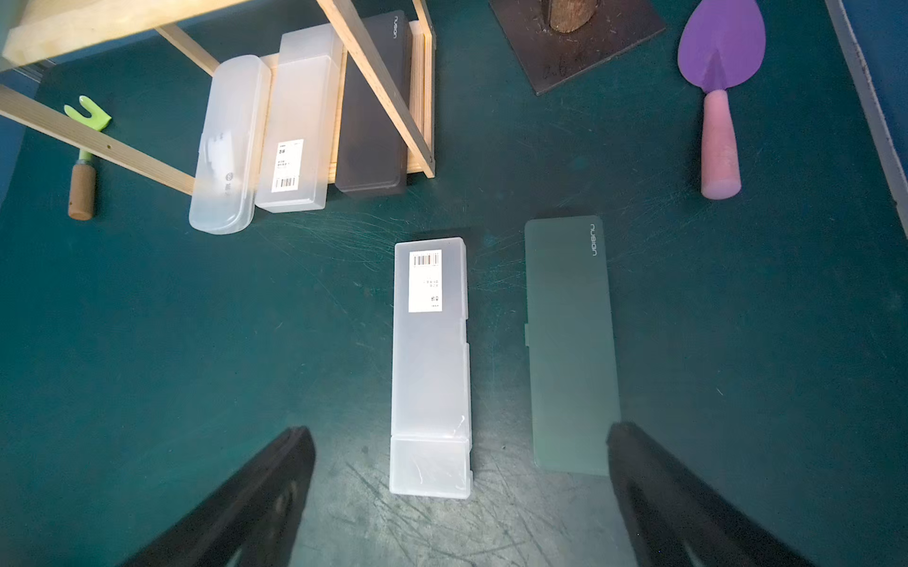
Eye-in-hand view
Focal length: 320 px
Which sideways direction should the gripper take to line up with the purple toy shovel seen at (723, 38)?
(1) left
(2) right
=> 2
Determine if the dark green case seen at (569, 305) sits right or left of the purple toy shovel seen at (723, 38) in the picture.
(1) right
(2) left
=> 2
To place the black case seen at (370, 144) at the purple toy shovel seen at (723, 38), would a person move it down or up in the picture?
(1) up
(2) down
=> 1
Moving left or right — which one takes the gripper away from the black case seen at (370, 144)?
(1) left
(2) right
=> 2
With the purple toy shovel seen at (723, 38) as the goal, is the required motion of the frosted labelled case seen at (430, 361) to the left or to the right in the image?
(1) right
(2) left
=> 1
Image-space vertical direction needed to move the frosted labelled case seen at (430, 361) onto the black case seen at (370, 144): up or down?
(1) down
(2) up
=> 2
